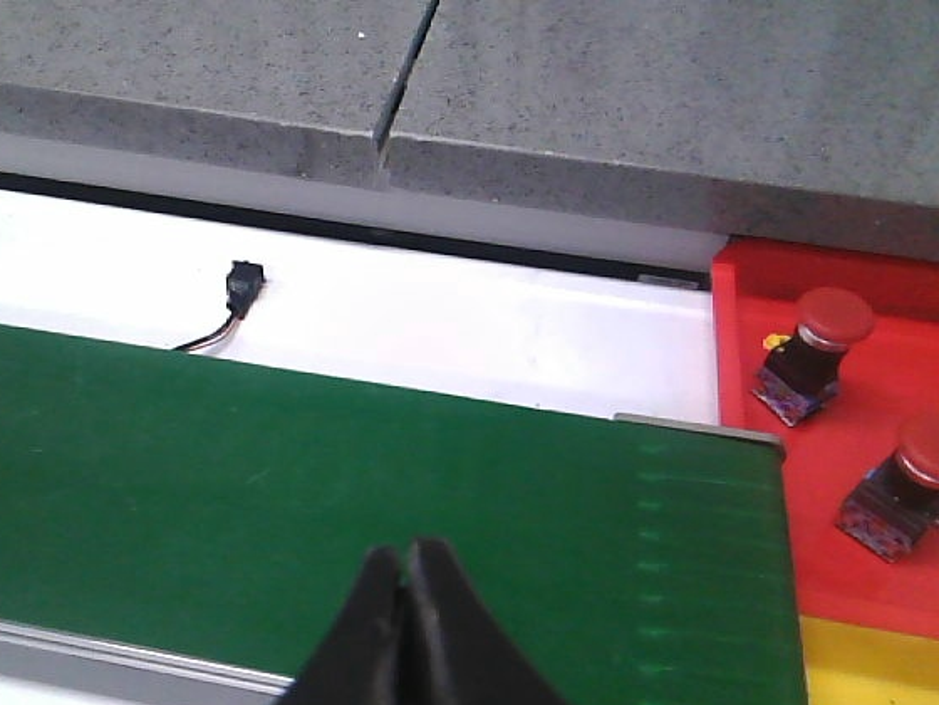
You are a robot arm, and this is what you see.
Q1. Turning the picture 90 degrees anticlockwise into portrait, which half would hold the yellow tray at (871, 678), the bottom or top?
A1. Top

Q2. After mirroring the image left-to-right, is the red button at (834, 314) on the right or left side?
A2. Left

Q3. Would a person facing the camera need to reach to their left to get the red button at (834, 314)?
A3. Yes

